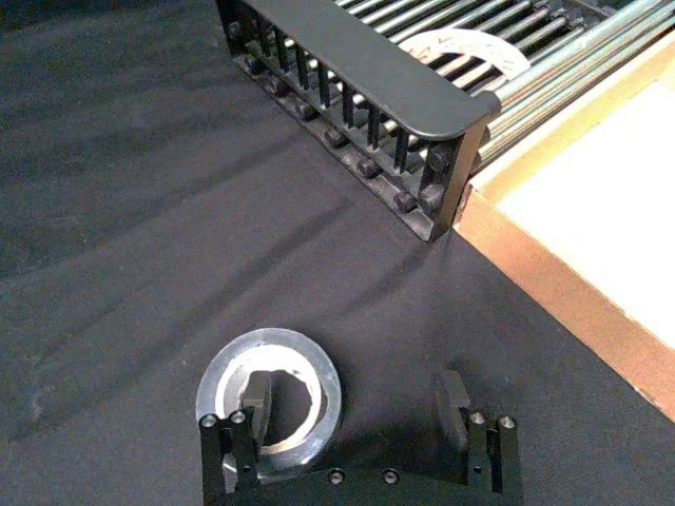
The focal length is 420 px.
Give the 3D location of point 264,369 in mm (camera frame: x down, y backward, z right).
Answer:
(50, -187, -34)

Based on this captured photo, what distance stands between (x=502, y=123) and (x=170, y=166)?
0.198m

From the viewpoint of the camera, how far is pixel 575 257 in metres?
0.215

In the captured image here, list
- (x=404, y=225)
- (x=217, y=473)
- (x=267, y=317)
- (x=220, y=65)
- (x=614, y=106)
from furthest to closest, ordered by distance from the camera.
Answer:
(x=220, y=65), (x=614, y=106), (x=404, y=225), (x=267, y=317), (x=217, y=473)

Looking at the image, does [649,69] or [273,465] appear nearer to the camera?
[273,465]

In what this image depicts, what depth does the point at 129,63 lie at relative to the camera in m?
0.321

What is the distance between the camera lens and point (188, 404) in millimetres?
191

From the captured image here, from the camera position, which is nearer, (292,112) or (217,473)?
(217,473)

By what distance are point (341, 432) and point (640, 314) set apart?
154 millimetres

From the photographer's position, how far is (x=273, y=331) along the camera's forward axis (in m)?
0.184

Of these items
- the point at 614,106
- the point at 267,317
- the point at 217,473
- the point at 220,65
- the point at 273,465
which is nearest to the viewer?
the point at 217,473

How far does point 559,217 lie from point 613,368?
0.273 feet

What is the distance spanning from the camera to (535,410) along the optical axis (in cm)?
18.0

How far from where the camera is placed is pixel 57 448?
7.27 inches

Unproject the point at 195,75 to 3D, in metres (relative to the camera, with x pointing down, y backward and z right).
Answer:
(-0.138, -0.309, -0.108)

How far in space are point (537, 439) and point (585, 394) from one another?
0.031m

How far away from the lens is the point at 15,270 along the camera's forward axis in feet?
0.764

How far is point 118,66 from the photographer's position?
0.320m

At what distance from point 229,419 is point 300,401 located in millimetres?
40

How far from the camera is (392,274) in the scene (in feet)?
0.712

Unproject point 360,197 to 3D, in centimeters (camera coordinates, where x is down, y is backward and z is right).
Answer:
(-3.6, -24.3, 1.2)

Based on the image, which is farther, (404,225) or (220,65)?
(220,65)

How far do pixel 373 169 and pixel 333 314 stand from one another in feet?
0.287
